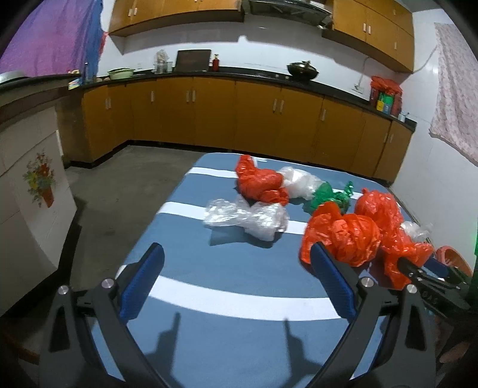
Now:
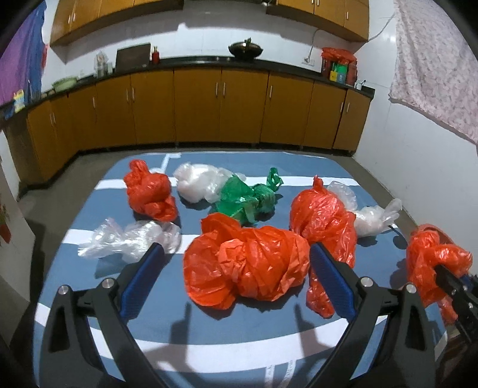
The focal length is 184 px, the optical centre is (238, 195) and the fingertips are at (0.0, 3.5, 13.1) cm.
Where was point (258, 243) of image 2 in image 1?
[358, 222]
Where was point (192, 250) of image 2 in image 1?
[312, 225]
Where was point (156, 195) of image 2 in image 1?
[276, 184]
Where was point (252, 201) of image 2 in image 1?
[338, 202]
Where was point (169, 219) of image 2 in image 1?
[283, 205]
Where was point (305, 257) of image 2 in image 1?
[379, 237]
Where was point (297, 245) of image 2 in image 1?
[375, 228]
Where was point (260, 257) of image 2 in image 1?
[359, 230]
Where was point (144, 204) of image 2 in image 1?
[265, 190]
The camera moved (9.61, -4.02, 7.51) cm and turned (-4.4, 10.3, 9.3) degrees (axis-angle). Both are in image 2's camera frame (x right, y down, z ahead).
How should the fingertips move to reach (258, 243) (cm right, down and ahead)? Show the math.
Match in image 1: (358, 222)
Lens distortion: too large to triangulate
Depth ≈ 13.8 cm
Right of the camera = (x - centre x) × depth / focal length = (258 - 238) × 13.8 / 184 = 1.5 cm
Down from the camera = (y - centre y) × depth / focal length = (243 - 195) × 13.8 / 184 = 3.6 cm
From the fingertips = (right, down, depth) - fingertips = (1.5, 3.6, 13.8) - (0.0, 3.5, 13.1) = (1.5, 0.1, 0.7) cm
Would closing now pinch that exact spot? maybe
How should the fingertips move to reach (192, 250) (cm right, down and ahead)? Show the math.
Match in image 1: (312, 225)
Lens distortion: too large to triangulate
Depth ≈ 15.1 cm
Right of the camera ≈ -4.0 cm
Down from the camera ≈ 4.8 cm
From the fingertips = (right, down, depth) - fingertips = (-4.0, 4.8, 15.1) - (0.0, 3.5, 13.1) = (-4.0, 1.3, 2.0) cm
Would closing now pinch that exact spot? no
